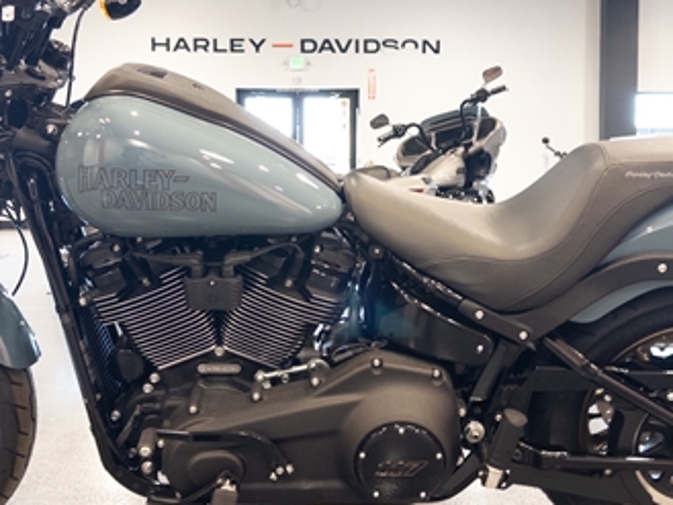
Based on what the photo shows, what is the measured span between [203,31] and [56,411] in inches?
441

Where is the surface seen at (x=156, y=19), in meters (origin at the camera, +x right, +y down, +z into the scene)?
(-2.85, -3.69, 13.48)

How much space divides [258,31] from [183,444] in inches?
498

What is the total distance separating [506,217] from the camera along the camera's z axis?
72.1 inches

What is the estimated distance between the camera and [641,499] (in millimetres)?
1875

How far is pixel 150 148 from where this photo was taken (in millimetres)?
1606

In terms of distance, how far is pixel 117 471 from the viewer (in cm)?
177

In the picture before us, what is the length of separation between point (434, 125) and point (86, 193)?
4.03m

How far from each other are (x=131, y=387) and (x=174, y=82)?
0.63 m

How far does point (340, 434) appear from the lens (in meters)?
1.71

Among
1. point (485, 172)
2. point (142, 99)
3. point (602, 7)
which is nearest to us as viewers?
point (142, 99)

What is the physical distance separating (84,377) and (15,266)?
21.5 feet

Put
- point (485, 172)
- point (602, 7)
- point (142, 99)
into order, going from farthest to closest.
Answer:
point (602, 7), point (485, 172), point (142, 99)

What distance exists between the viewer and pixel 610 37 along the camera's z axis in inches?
534

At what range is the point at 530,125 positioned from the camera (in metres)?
13.8

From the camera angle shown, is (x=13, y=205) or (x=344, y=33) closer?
(x=13, y=205)

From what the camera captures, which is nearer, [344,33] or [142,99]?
[142,99]

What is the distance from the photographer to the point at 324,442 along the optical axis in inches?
68.1

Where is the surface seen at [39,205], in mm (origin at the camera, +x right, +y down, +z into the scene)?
(-595, -95, 1730)

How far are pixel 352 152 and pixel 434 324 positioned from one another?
40.0ft

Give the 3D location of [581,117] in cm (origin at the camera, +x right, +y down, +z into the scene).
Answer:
(399, -220, 1393)

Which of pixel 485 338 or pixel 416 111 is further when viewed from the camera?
pixel 416 111

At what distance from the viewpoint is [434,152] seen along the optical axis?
544cm
